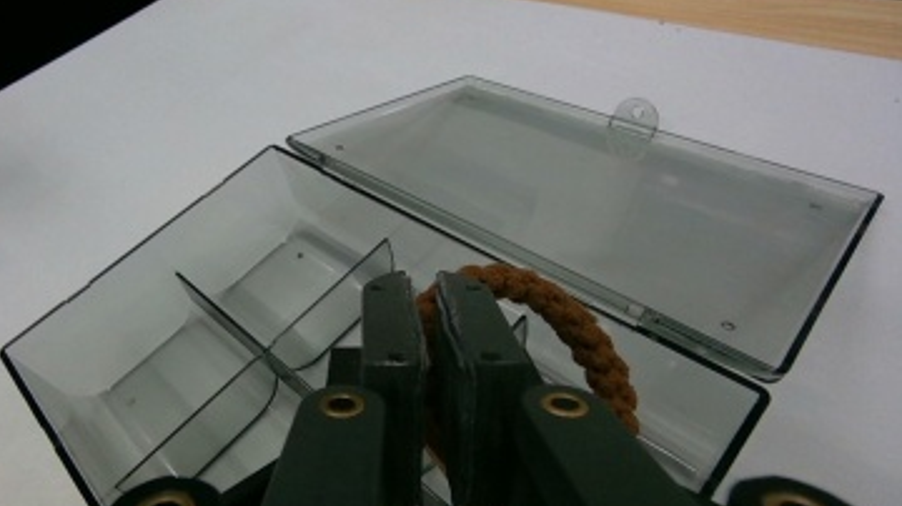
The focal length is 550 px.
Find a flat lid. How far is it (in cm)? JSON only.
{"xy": [597, 209], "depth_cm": 21.7}
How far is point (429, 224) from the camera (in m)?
0.17
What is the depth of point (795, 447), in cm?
14.8
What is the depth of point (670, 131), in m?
0.24
